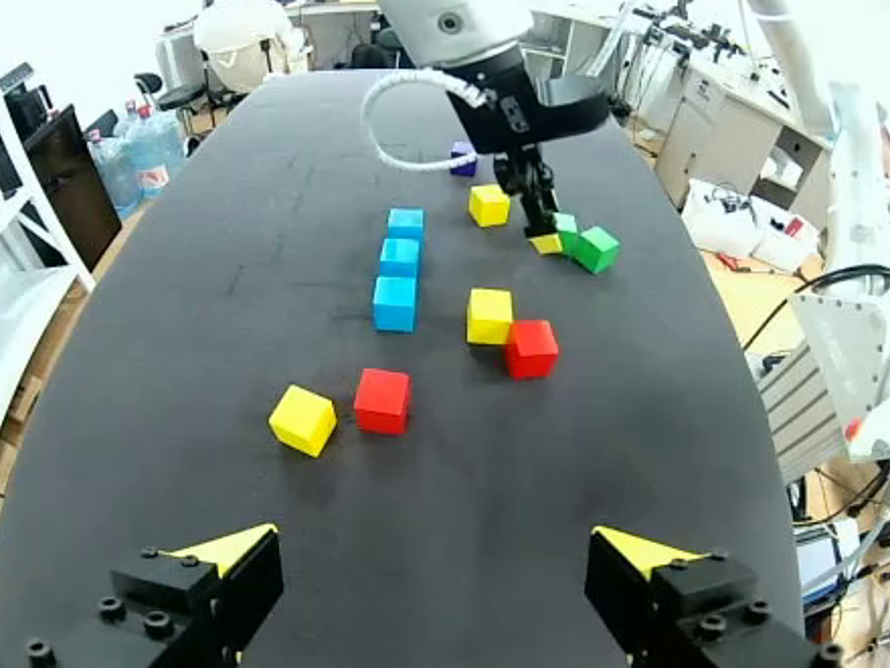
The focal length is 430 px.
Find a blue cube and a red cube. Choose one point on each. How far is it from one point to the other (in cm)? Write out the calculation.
Blue cube: at (397, 292), depth ≈ 31.5 cm
Red cube: at (383, 393), depth ≈ 26.8 cm
Gap in the image plane ≈ 7.4 cm
Depth gap = 31.5 − 26.8 = 4.7 cm
Straight-line distance = √(gap in the image plane² + depth gap²) = √(7.4² + 4.7²) = 8.8 cm
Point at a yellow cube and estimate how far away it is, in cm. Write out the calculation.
Location: (302, 420)
Opposite edges: (277, 407), (330, 433)
Size in pixels = √((330 − 277)² + (433 − 407)²) = 59 px
True size ≈ 3.8 cm
Depth = focal length × true size / size in pixels = 430 × 3.8 / 59 = 27.7 cm
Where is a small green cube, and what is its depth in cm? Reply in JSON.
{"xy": [599, 247], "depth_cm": 36.0}
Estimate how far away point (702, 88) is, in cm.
135.4
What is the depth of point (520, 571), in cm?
23.9
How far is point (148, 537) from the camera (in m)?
0.23
